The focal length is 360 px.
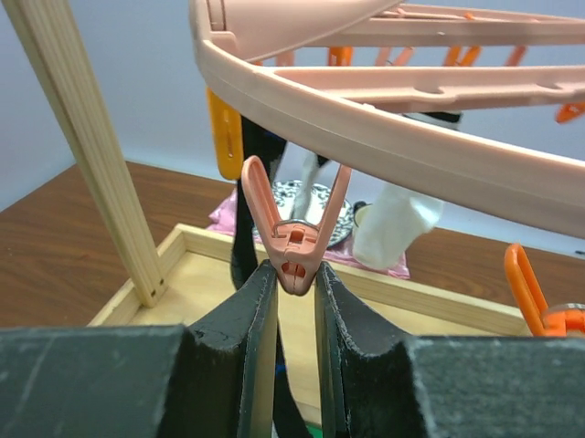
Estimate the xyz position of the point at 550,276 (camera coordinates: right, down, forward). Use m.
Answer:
(0.442, 0.091, 0.625)

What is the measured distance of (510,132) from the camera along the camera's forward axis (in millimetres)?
615

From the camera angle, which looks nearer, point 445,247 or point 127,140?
point 445,247

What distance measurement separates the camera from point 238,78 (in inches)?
4.38

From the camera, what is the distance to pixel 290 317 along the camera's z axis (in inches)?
20.92

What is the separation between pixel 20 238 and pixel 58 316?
0.217m

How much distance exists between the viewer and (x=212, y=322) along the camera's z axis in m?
0.083

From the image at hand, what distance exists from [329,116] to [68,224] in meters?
0.730

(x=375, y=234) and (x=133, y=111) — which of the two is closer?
(x=375, y=234)

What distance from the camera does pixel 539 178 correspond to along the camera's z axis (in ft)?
0.239

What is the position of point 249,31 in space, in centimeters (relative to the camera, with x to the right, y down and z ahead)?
(-2.1, -7.8, 14.4)

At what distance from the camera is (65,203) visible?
0.721 metres

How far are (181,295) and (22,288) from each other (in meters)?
0.250

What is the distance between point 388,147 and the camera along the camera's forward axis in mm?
86

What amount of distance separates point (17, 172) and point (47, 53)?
598 mm

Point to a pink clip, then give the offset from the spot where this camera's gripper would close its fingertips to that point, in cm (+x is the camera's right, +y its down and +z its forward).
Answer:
(293, 233), offset (-0.1, -1.5, -1.6)

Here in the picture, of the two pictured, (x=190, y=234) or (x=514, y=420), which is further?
(x=190, y=234)

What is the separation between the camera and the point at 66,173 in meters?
0.800
